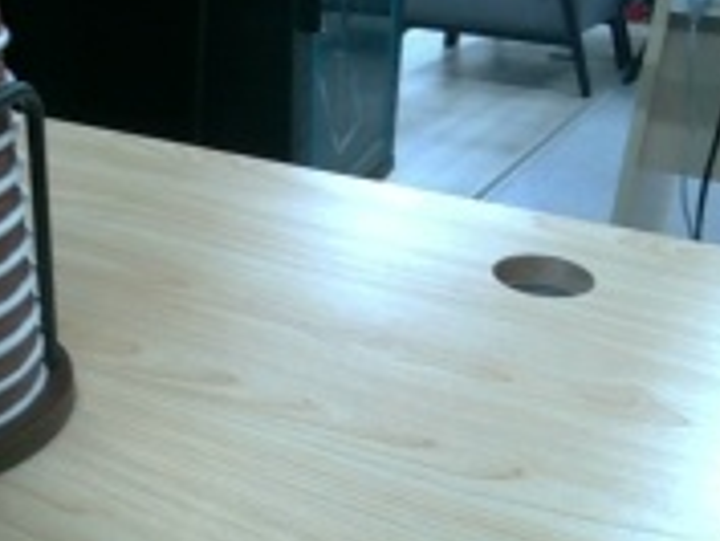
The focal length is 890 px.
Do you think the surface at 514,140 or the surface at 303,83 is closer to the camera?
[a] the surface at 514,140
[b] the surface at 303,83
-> b
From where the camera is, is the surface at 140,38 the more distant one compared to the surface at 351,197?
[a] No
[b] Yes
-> b
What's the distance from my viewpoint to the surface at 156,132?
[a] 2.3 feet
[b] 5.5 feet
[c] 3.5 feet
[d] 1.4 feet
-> b
